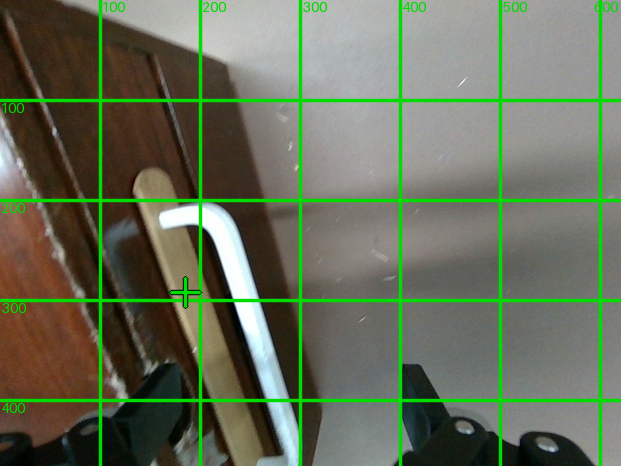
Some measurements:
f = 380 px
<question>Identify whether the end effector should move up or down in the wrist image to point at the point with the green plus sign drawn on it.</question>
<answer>up</answer>
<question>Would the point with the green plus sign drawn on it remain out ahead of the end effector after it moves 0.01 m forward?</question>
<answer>yes</answer>
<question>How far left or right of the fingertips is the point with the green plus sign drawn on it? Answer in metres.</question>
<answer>left: 0.052 m</answer>
